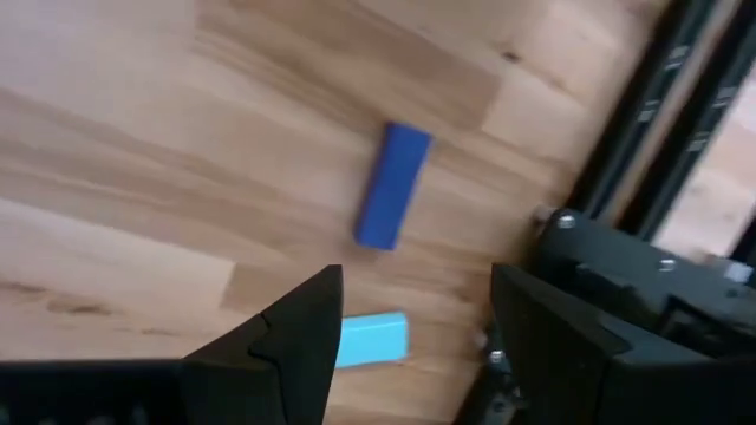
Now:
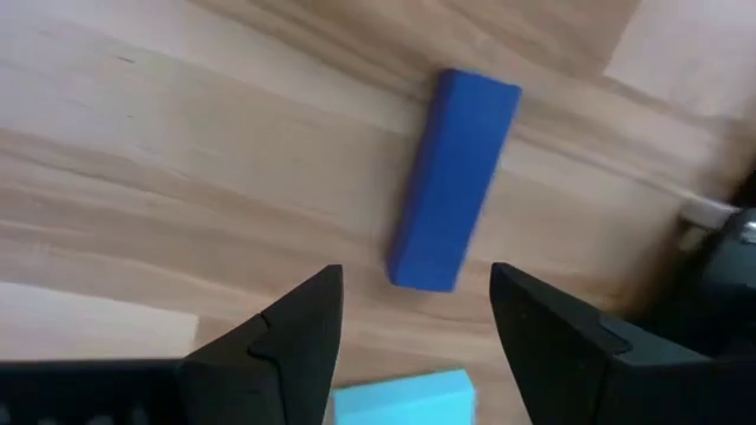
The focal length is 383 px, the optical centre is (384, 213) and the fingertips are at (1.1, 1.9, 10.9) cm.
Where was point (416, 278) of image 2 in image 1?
[372, 240]
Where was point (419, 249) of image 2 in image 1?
[374, 221]
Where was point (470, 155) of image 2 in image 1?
[403, 170]
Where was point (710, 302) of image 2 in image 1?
[548, 266]
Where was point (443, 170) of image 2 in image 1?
[388, 177]
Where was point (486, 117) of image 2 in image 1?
[412, 152]
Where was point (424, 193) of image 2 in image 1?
[377, 189]
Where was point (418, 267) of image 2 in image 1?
[374, 234]
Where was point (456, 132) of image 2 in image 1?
[395, 157]
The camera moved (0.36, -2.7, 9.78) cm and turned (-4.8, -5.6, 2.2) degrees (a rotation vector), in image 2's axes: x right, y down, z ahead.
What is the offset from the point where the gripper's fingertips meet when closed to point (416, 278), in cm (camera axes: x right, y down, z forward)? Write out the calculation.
In image 1: (372, 240)
Lens distortion: small
With the camera's turn undone = (372, 240) rotated by (4.8, 5.6, -2.2) degrees = (410, 208)
Shift in y = 208 - 278 = -70 px
Pixels from centre = 208 - 213 = -5 px
Depth = (focal length * move down - pixels from centre * move ahead) / shift = (383 * (-2.7) - (-5) * 9.78) / (-70) = (-1034.1 - (-48.9)) / (-70) = -985.2 / (-70) = 14.1 cm
Right of the camera = (x - centre x) * depth / focal length = (416 - 384) * 14.1 / 383 = 1.2 cm
Down from the camera = (y - centre y) * depth / focal length = (278 - 213) * 14.1 / 383 = 2.4 cm
Offset = (right, down, depth) - fingertips = (1.2, 2.4, 14.1) - (1.1, 1.9, 10.9) = (0.1, 0.5, 3.2) cm
Between the fingers? no
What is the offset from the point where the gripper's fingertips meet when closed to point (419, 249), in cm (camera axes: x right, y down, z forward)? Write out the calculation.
In image 1: (374, 221)
Lens distortion: small
With the camera's turn undone = (374, 221) rotated by (4.8, 5.6, -2.2) degrees = (411, 189)
Shift in y = 189 - 249 = -60 px
Pixels from centre = 189 - 213 = -24 px
Depth = (focal length * move down - pixels from centre * move ahead) / shift = (383 * (-2.7) - (-24) * 9.78) / (-60) = (-1034.1 - (-234.72)) / (-60) = -799.38 / (-60) = 13.3 cm
Right of the camera = (x - centre x) * depth / focal length = (419 - 384) * 13.3 / 383 = 1.2 cm
Down from the camera = (y - centre y) * depth / focal length = (249 - 213) * 13.3 / 383 = 1.3 cm
Offset = (right, down, depth) - fingertips = (1.2, 1.3, 13.3) - (1.1, 1.9, 10.9) = (0.1, -0.6, 2.4) cm
Between the fingers? no
